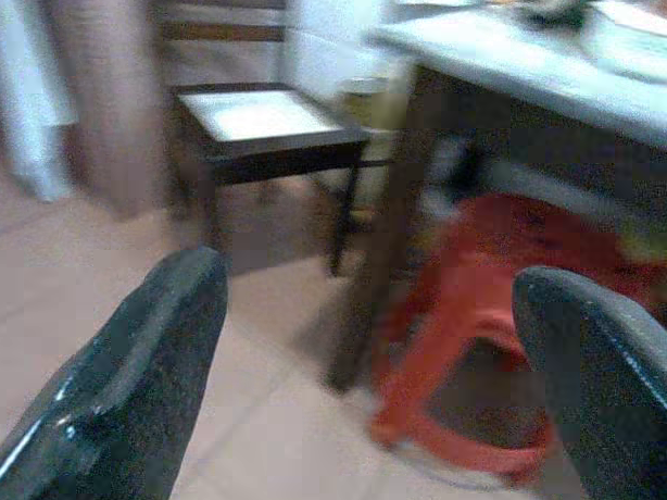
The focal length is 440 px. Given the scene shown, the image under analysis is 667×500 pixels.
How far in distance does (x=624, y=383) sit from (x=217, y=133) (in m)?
0.870

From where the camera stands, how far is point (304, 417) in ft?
2.893

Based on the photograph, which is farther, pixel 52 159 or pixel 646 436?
pixel 52 159

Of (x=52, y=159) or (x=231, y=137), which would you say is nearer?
(x=231, y=137)

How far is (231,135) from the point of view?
85.7 cm

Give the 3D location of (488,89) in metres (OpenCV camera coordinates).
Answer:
(0.175, -0.181, 0.497)

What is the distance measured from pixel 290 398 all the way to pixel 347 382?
12.2 centimetres

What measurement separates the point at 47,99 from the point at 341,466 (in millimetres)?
1050

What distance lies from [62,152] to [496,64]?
3.879ft

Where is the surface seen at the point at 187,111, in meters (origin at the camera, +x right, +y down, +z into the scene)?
(-0.296, -0.281, 0.901)

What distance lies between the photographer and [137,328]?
67 millimetres

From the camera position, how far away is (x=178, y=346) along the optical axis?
0.073m

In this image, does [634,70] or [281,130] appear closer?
[634,70]

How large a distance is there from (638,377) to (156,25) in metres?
1.092

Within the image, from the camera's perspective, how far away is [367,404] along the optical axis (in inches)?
36.45

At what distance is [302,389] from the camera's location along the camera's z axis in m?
0.925

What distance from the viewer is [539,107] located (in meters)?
0.473

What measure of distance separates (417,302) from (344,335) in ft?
0.633

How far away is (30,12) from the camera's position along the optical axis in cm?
94.9

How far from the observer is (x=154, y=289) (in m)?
0.077

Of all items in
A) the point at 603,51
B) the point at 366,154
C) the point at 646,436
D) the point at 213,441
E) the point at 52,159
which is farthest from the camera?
the point at 52,159

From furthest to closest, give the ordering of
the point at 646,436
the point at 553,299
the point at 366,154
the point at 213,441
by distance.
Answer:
the point at 366,154 > the point at 213,441 > the point at 553,299 > the point at 646,436

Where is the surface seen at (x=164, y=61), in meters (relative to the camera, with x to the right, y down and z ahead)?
(-0.372, -0.416, 0.978)
